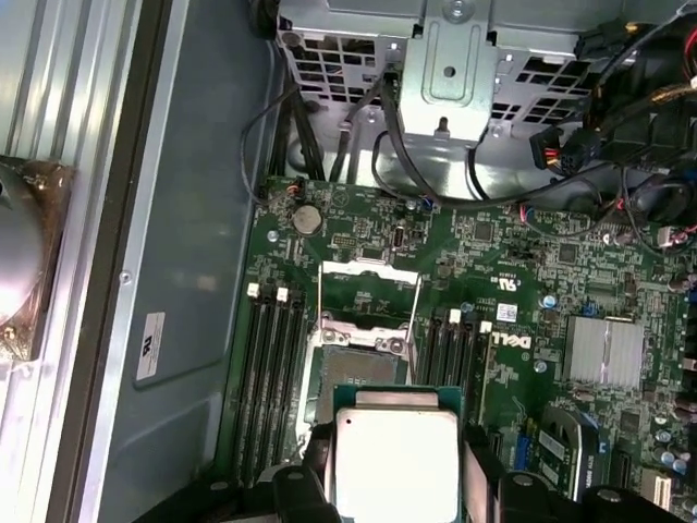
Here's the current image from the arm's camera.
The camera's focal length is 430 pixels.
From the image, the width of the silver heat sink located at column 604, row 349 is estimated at 4.7 centimetres.
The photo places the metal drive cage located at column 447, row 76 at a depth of 23.0 centimetres.
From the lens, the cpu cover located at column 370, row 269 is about 30.3 centimetres away.
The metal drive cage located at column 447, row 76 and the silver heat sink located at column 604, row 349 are 19.9 centimetres apart.
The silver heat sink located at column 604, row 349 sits 27.8 centimetres from the camera.
